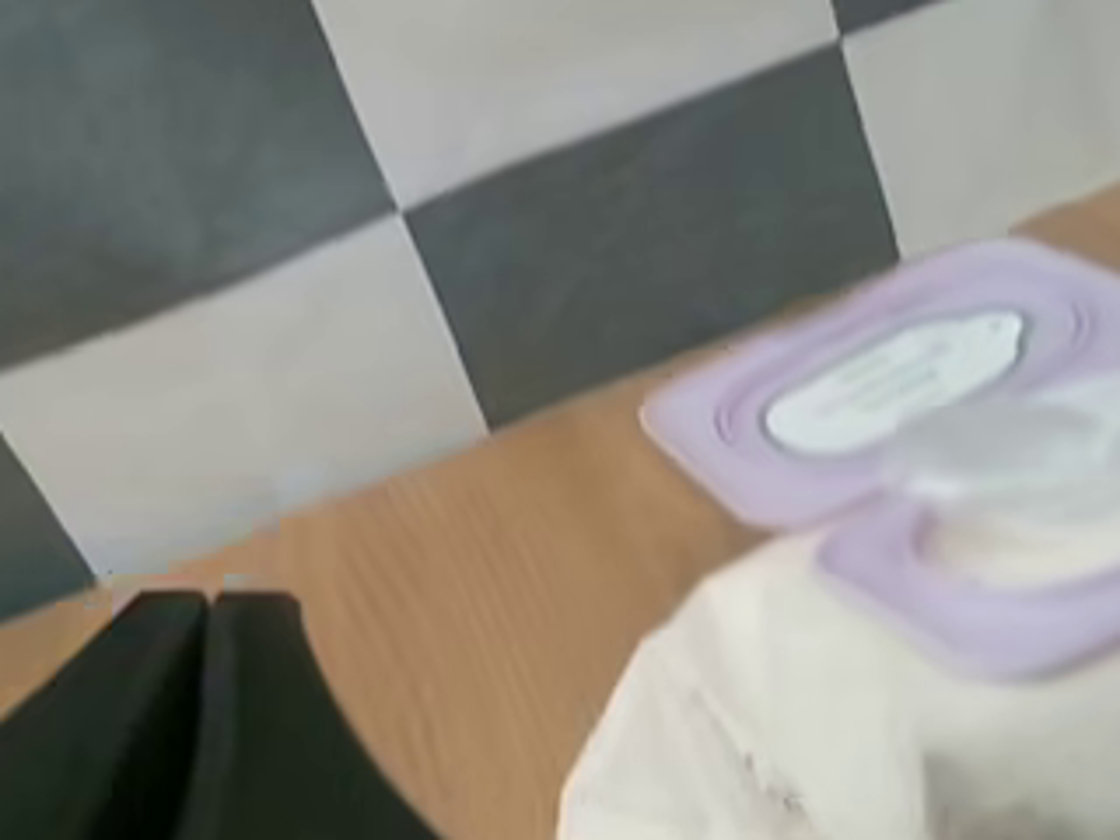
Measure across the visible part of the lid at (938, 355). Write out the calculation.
Physical size ≈ 11.0 cm
Opposite edges: (694, 476), (1108, 272)
Apparent size = √((1108 - 694)² + (476 - 272)²) = 462 px
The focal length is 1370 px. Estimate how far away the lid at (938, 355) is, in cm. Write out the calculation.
Depth = focal length · physical size / apparent size = 1370 · 11.0 / 462 = 32.6 cm
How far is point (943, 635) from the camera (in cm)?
23.4
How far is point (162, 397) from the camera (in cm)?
47.6
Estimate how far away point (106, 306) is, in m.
0.459
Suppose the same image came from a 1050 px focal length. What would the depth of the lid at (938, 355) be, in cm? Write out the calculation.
Depth = focal length · physical size / apparent size = 1050 · 11.0 / 462 = 25.0 cm
